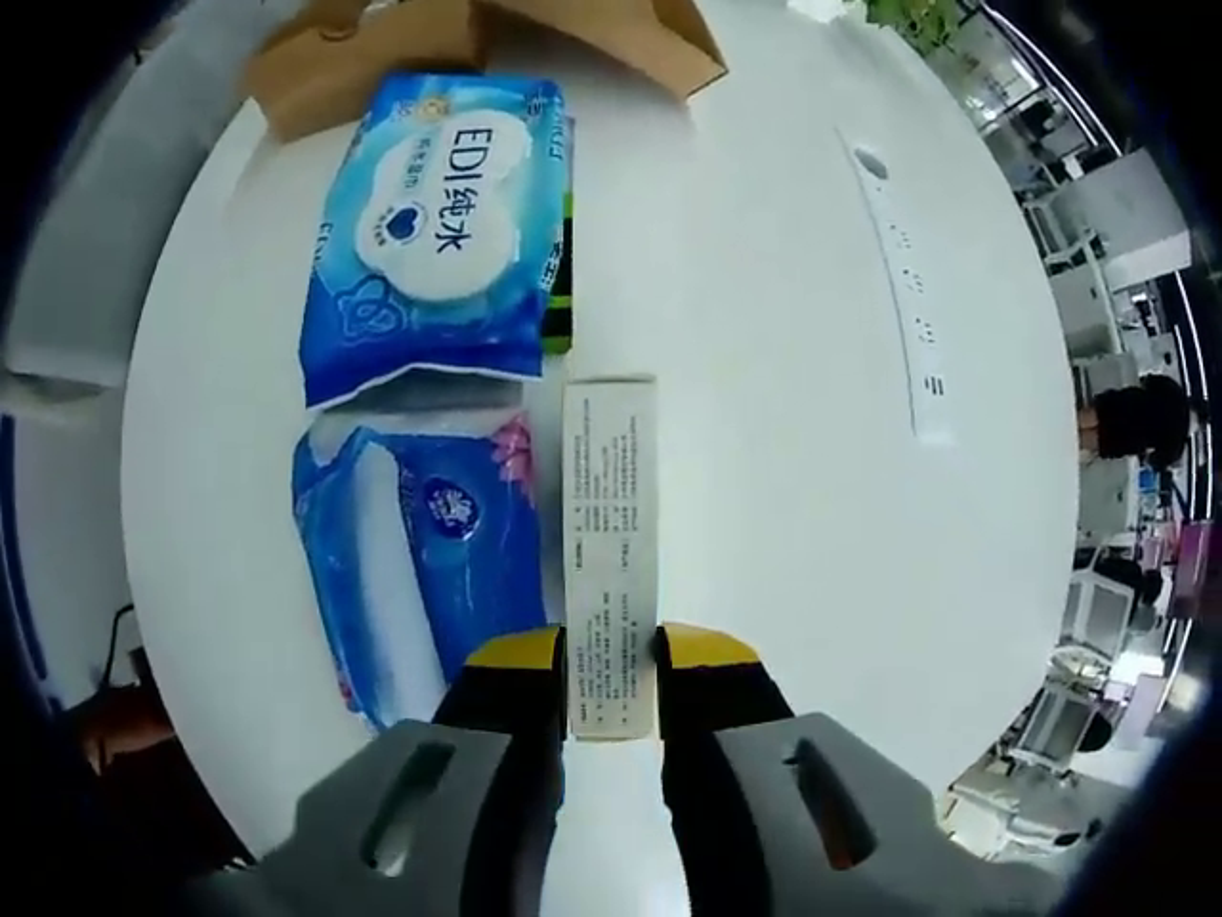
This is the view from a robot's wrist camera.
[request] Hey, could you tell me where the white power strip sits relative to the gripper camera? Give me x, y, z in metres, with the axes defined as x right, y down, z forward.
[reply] (0.212, -0.120, 0.223)
